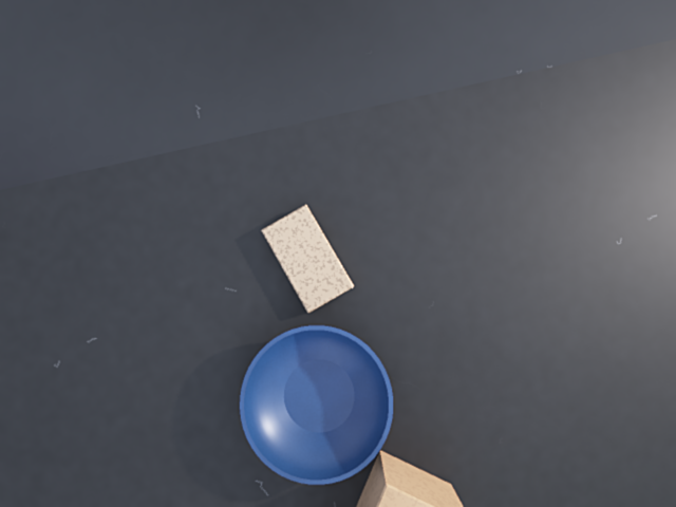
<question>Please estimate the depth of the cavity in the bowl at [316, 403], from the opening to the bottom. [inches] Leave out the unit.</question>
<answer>0.8</answer>
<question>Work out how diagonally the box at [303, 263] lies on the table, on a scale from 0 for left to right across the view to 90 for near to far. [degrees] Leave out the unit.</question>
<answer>60</answer>
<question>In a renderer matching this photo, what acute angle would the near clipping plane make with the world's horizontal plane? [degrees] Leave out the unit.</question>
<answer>7</answer>
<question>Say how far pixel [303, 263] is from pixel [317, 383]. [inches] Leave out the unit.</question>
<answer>2.8</answer>
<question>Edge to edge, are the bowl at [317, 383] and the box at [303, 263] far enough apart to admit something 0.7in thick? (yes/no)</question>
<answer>no</answer>
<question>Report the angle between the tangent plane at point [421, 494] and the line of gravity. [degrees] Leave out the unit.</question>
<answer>1</answer>
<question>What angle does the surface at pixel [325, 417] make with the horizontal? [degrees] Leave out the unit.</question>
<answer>0</answer>
